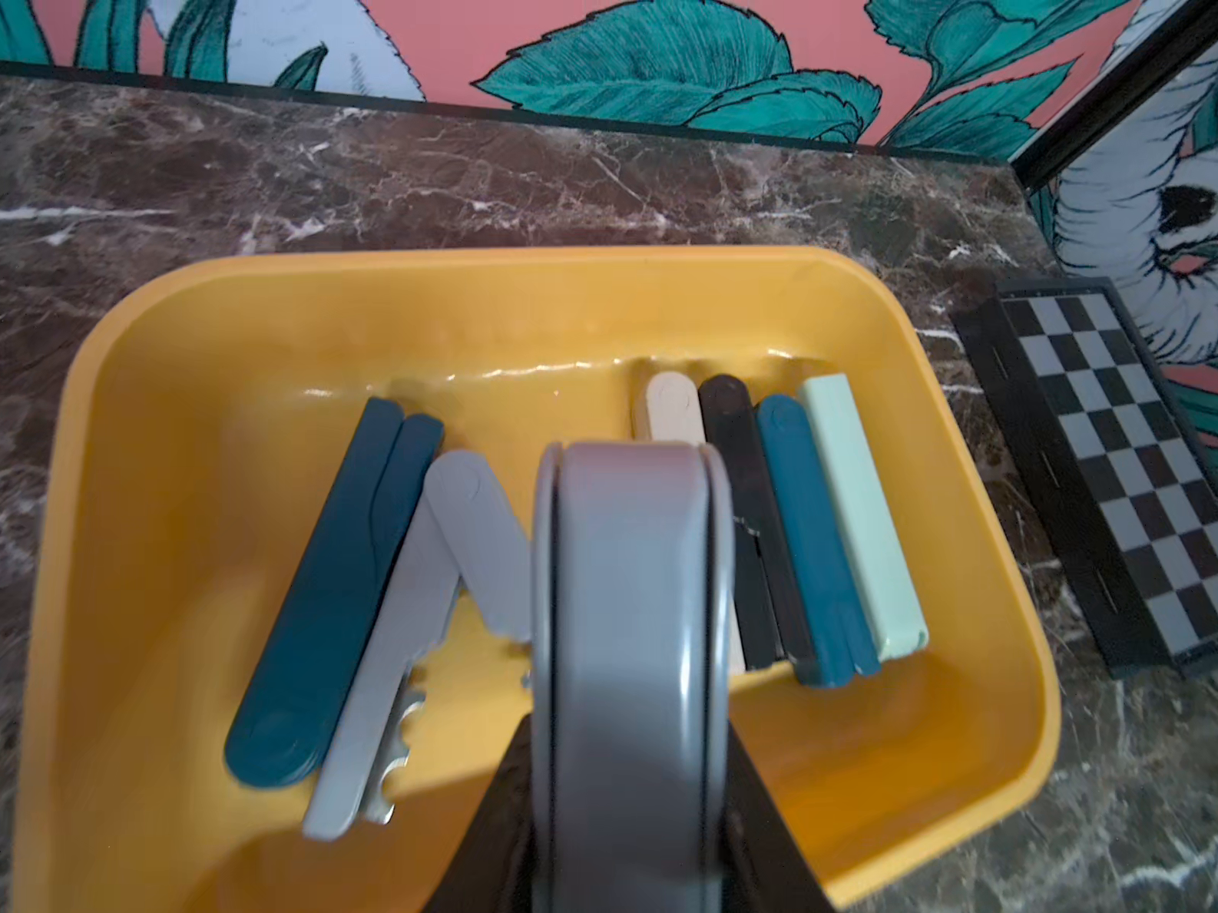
Operator: What width must the gripper clear to close on the folded dark teal pliers near x=333, y=590?
A: 0.8 inches B: 1.3 inches C: 2.3 inches
Robot: B: 1.3 inches
Operator: Depth estimate for the open grey pliers near x=393, y=638, please.
A: 8.0 inches B: 5.2 inches
Robot: A: 8.0 inches
Operator: closer one? the folded dark teal pliers near x=333, y=590 / the folded grey pliers near x=633, y=607
A: the folded grey pliers B: the folded dark teal pliers
Robot: A: the folded grey pliers
